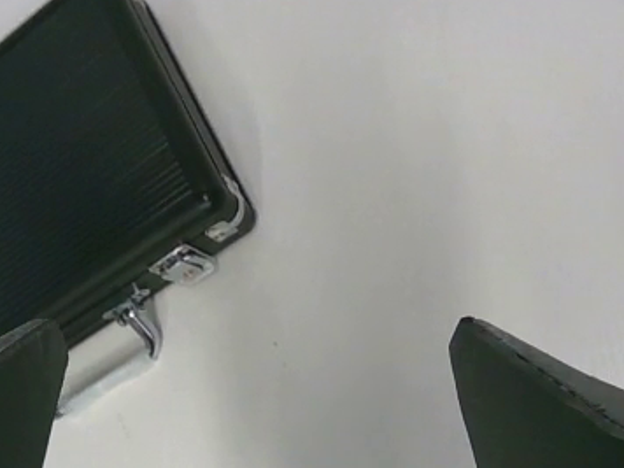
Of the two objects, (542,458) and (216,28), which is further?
(216,28)

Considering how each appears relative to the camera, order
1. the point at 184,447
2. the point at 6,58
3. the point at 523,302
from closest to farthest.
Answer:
the point at 523,302, the point at 184,447, the point at 6,58

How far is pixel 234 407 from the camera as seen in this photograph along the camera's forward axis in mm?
407

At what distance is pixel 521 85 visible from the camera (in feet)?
1.292

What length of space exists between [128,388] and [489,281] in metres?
0.234

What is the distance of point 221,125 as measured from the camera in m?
0.454

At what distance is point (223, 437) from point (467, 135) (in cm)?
22.6

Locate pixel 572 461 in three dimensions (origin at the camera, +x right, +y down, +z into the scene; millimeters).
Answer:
(36, 32, 97)

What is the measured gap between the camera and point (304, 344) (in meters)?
0.401

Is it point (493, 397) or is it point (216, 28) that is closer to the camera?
point (493, 397)

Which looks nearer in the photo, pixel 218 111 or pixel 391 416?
pixel 391 416

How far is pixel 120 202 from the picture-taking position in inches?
15.53

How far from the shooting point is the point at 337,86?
1.416 feet

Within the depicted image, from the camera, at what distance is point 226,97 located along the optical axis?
0.458m

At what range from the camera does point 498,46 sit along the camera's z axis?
403mm

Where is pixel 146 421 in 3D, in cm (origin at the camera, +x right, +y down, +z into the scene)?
(-10.5, 11.9, 42.4)

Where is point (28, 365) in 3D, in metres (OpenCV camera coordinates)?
(-0.054, 0.025, 0.125)

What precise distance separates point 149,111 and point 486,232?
20.4 cm

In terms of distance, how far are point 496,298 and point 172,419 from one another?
20.7 cm

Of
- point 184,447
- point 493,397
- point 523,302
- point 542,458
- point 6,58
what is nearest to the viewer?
point 542,458

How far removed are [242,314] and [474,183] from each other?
156mm

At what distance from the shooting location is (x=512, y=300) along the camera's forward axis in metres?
0.369

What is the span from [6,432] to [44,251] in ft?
1.028
